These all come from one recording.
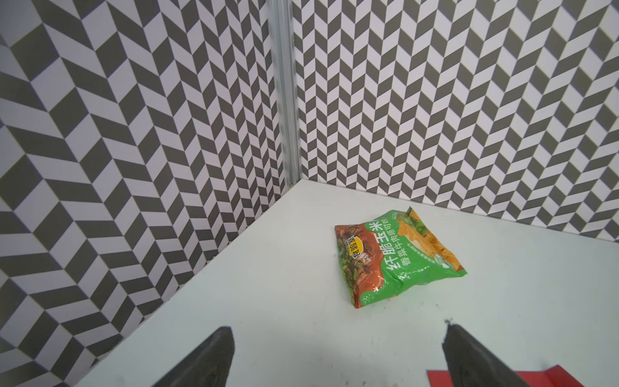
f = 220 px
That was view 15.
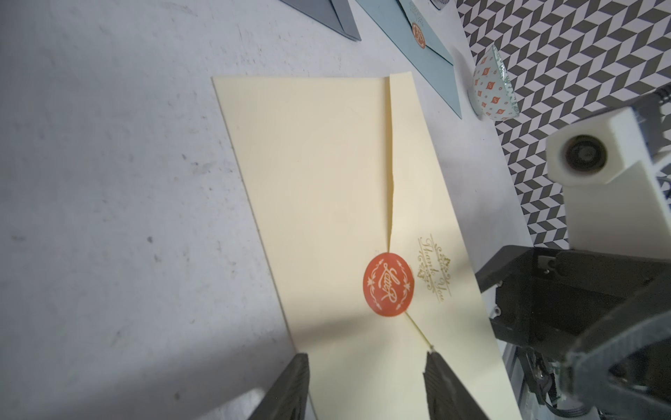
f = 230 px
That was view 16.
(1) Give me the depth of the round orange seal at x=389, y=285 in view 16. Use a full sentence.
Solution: The distance from the camera to the round orange seal at x=389, y=285 in view 16 comes out to 13 cm.
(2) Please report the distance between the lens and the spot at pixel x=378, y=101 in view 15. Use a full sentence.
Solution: The distance from the camera to the spot at pixel x=378, y=101 in view 15 is 40 cm.
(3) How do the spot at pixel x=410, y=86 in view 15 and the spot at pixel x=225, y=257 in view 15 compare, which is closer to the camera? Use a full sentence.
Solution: Of the spot at pixel x=410, y=86 in view 15 and the spot at pixel x=225, y=257 in view 15, the shallower in depth is the spot at pixel x=225, y=257 in view 15.
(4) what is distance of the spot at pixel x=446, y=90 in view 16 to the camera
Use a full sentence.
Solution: Measured from the camera, the spot at pixel x=446, y=90 in view 16 is 34 cm away.
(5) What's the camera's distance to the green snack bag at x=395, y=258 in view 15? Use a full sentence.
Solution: The distance from the camera to the green snack bag at x=395, y=258 in view 15 comes out to 26 cm.
